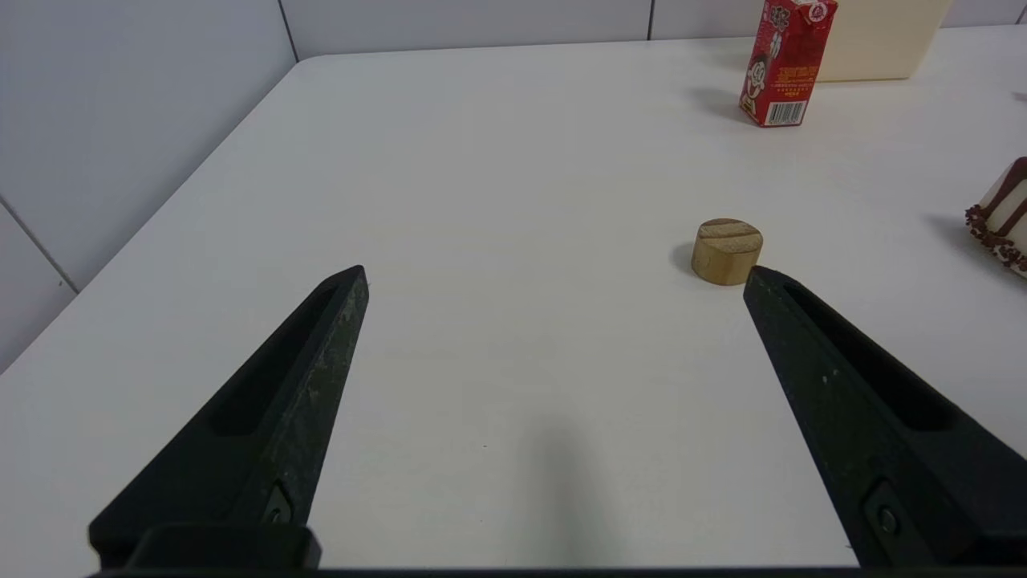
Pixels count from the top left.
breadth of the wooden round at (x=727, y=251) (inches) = 1.2
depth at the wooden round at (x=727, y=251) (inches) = 9.9
